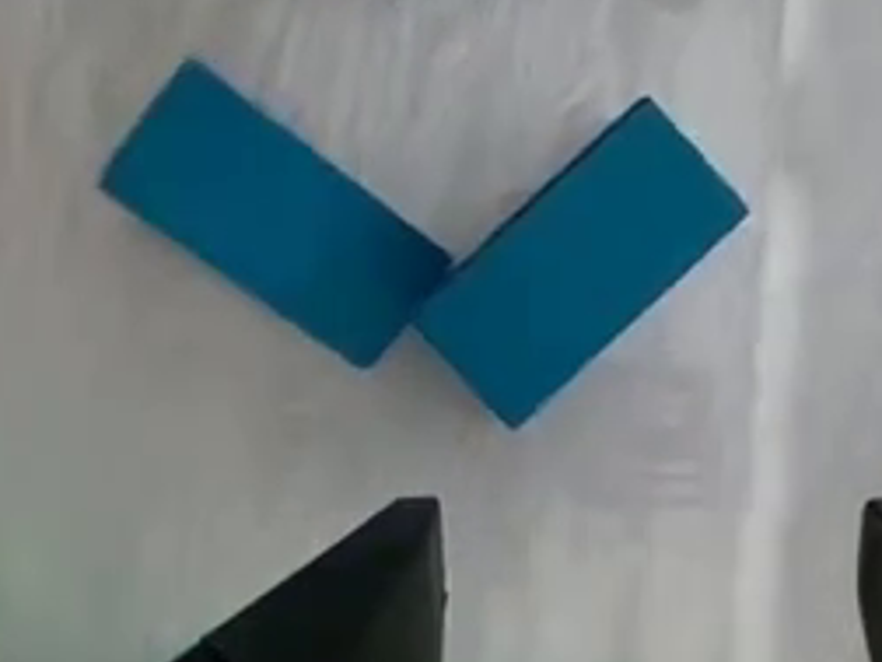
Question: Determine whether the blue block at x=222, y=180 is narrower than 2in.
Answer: yes

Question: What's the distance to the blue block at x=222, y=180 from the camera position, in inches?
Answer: The depth of the blue block at x=222, y=180 is 8.6in.

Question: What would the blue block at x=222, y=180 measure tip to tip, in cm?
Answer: The overall length of the blue block at x=222, y=180 works out to 6.5cm.

